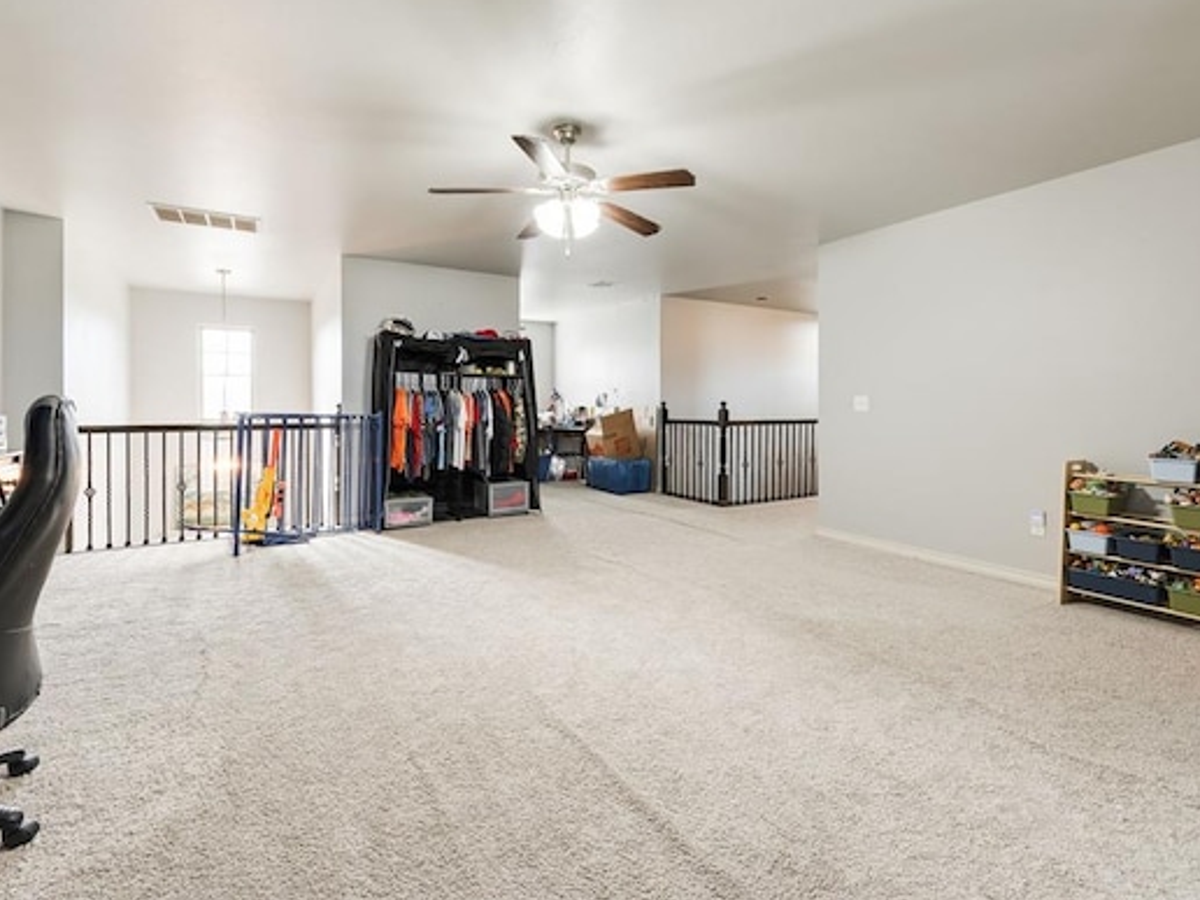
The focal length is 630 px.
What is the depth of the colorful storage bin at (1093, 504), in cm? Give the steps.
Edges: (1067, 504), (1126, 504)
Physical size ≈ 33.0 cm
Size in pixels = 1126 - 1067 = 59 px
Depth = focal length · physical size / size in pixels = 630 · 33.0 / 59 = 352.4 cm
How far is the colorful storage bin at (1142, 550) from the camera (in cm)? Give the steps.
Edges: (1111, 544), (1166, 552)
Physical size ≈ 30.1 cm
Size in pixels = √((1166 - 1111)² + (552 - 544)²) = 56 px
Depth = focal length · physical size / size in pixels = 630 · 30.1 / 56 = 338.6 cm
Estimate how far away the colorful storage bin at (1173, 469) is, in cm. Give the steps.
Edges: (1149, 470), (1197, 472)
Physical size ≈ 24.8 cm
Size in pixels = √((1197 - 1149)² + (472 - 470)²) = 48 px
Depth = focal length · physical size / size in pixels = 630 · 24.8 / 48 = 325.5 cm
